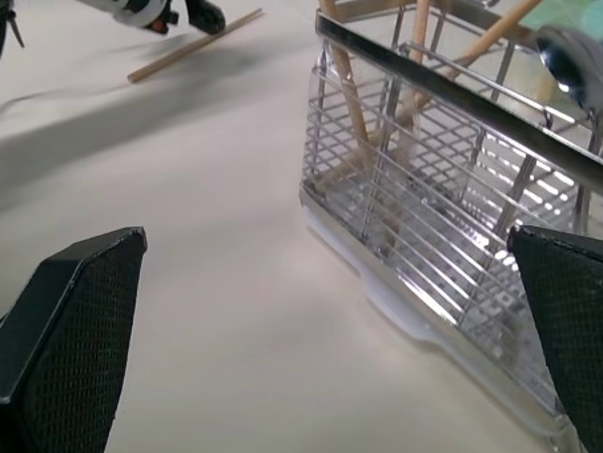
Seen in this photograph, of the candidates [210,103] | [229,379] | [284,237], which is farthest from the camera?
[210,103]

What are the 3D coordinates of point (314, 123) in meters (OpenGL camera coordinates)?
(0.008, 0.060, -0.304)

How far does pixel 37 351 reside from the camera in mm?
58

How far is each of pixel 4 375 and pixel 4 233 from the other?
311mm

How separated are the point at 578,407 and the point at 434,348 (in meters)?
0.21

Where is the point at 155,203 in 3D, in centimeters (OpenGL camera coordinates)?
(-10.2, 1.6, -36.0)

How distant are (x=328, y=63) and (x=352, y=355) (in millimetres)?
154

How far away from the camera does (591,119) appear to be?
0.750ft

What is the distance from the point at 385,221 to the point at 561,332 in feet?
0.66

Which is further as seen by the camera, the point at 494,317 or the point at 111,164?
the point at 111,164

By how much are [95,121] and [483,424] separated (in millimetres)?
360

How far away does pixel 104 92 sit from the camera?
0.47 metres

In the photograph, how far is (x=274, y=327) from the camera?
0.954ft

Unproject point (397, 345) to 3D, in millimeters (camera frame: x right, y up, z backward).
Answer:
(51, -64, -290)

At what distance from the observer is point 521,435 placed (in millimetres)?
260

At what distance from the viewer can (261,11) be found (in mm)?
651

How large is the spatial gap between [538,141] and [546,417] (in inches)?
5.28

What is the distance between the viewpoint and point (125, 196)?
36.3 cm

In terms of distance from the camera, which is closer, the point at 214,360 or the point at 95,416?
the point at 95,416

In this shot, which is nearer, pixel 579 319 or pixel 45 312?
pixel 45 312

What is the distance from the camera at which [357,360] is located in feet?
0.92

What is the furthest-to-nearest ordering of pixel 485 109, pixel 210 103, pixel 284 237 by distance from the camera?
pixel 210 103
pixel 284 237
pixel 485 109

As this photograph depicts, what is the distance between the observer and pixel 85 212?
345mm
